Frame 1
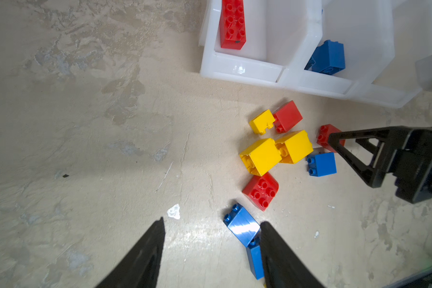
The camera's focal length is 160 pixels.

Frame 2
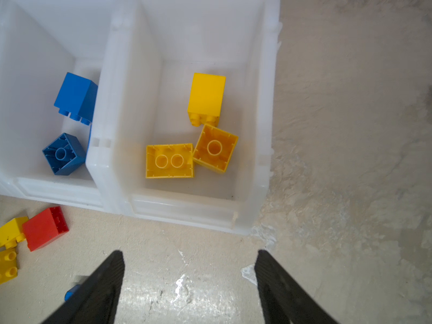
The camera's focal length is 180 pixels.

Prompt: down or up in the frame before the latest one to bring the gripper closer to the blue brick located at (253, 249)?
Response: down

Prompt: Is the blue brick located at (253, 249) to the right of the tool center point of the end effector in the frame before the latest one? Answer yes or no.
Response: yes

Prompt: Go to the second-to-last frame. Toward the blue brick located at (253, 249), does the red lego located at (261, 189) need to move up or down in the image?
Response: down

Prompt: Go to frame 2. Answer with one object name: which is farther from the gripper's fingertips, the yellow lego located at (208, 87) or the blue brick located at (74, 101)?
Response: the blue brick

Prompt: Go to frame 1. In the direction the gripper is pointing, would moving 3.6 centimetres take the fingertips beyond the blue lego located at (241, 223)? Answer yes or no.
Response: no

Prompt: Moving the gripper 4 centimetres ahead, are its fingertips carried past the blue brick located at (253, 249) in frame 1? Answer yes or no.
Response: no

